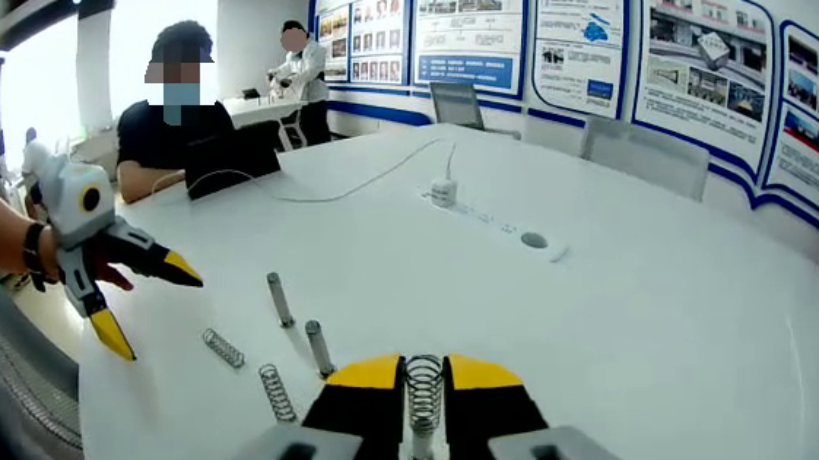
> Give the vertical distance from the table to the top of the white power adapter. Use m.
0.041
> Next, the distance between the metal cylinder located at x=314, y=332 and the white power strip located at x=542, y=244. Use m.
0.327
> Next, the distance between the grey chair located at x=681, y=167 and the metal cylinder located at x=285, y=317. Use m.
0.974
